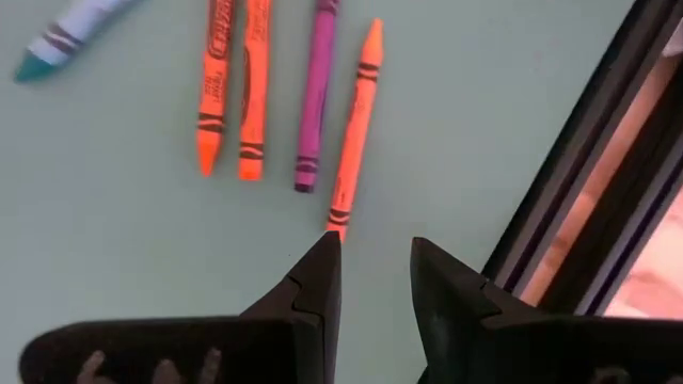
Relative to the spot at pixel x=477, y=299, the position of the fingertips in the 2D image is higher.
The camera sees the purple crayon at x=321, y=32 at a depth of 12.8 cm.
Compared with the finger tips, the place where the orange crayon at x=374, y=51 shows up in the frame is higher.
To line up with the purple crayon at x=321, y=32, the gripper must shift left.
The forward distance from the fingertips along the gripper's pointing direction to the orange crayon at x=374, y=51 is 4.8 cm.
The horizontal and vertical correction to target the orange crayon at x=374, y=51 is 0.0 cm to the left and 6.0 cm up.
